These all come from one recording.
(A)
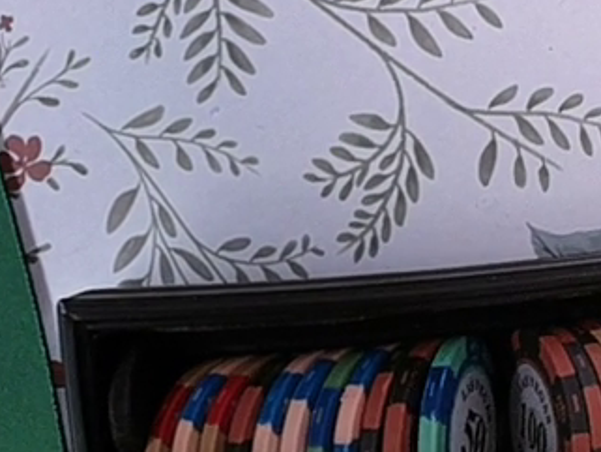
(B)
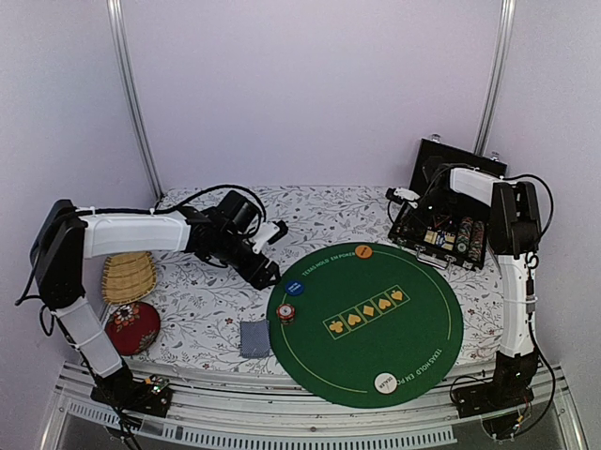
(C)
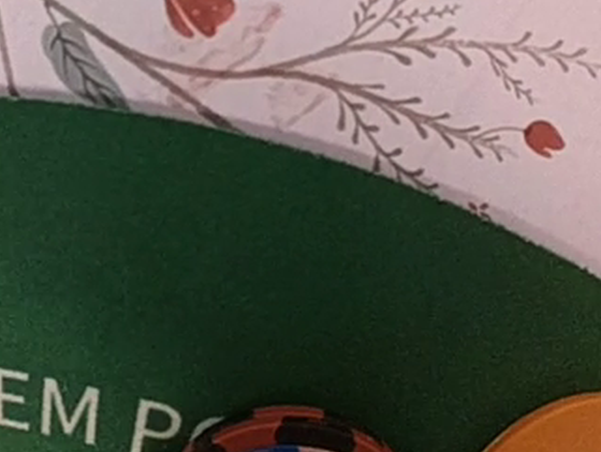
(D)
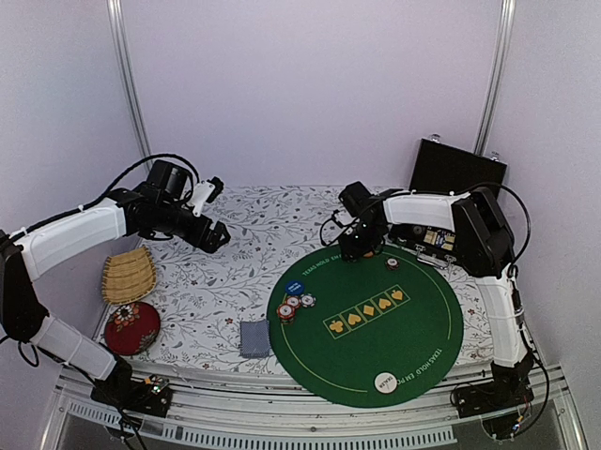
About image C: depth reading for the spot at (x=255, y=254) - 9.4 centimeters
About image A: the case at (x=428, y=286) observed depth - 10.4 centimeters
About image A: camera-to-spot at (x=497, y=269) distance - 10.6 centimeters
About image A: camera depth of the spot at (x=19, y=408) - 12.9 centimeters
